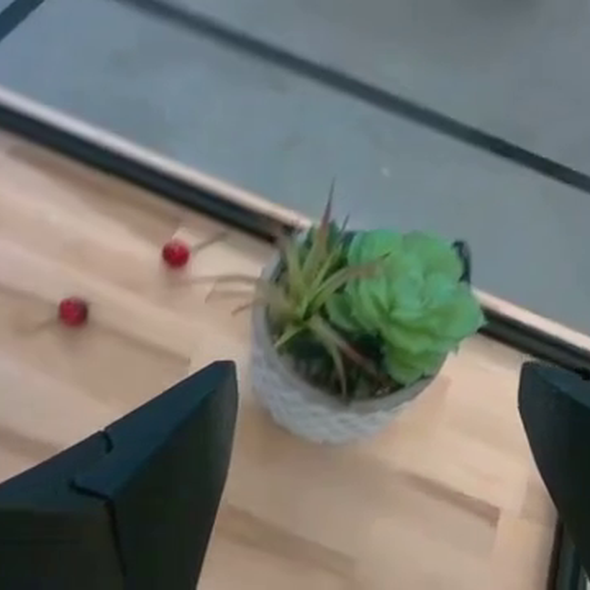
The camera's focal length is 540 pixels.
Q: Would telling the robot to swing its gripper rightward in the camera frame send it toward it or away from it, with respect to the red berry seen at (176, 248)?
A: Away from it.
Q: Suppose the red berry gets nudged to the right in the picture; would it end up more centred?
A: Yes.
